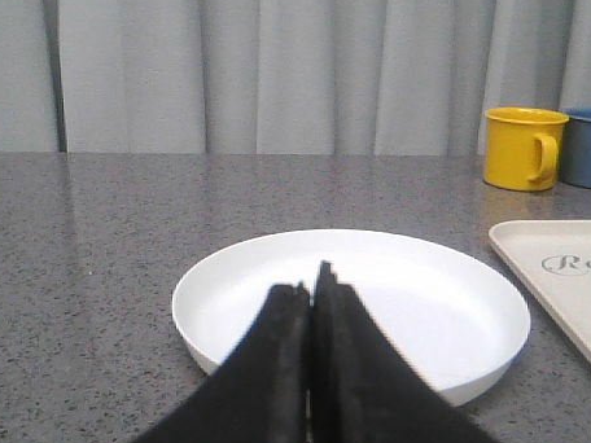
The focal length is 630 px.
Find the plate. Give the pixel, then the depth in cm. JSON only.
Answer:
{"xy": [417, 305], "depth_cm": 37.5}

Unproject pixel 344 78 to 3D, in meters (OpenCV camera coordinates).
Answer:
(0.055, -0.161, 0.704)

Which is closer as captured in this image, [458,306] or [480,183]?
[458,306]

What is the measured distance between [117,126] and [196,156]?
91 millimetres

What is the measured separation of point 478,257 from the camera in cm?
44.8

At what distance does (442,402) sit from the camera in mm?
79

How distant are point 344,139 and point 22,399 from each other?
0.503 metres

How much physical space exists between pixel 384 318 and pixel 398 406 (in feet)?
0.944

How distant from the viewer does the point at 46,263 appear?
431mm

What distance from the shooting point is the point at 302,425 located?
0.076 m

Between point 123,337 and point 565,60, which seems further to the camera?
point 565,60

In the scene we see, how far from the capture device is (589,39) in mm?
680

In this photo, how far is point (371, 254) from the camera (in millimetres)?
424

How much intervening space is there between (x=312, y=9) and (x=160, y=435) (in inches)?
25.34

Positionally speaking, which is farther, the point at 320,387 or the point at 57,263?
the point at 57,263

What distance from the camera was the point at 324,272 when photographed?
128mm

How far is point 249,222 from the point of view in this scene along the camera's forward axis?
513mm

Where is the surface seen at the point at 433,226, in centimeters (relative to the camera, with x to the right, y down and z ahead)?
(11.0, 0.4, 50.6)
